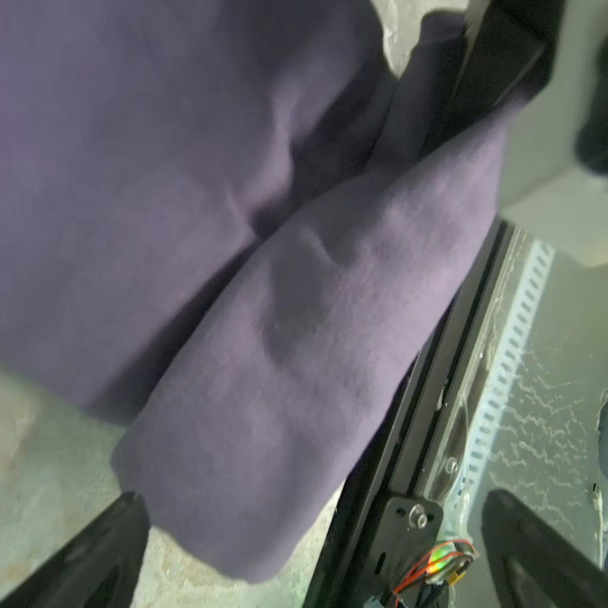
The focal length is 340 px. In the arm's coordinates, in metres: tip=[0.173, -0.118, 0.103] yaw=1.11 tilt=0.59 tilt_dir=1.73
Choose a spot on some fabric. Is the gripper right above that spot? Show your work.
Fabric: pixel (133, 186)
Where the gripper would land: (266, 436)
Gap right in the image ≈ -0.038 m
Gap up in the image ≈ 0.090 m
Image right, in the arm's axes = (cos(yaw), sin(yaw)) = (cos(1.11), sin(1.11)) = (0.445, 0.896)
Image up, in the arm's axes = (-sin(yaw), cos(yaw)) = (-0.896, 0.445)
Move = gap right · image right + gap up · image up = -0.038 · (0.445, 0.896) + 0.090 · (-0.896, 0.445) = (-0.098, 0.006) m
Goal = tip + move = (0.173, -0.118) + (-0.098, 0.006) = (0.075, -0.112) m
Distance to move = √((-0.098)² + 0.006²) = 0.098 m
Lined up (within 0.02 m)? 0.098 ≥ 0.02, so no
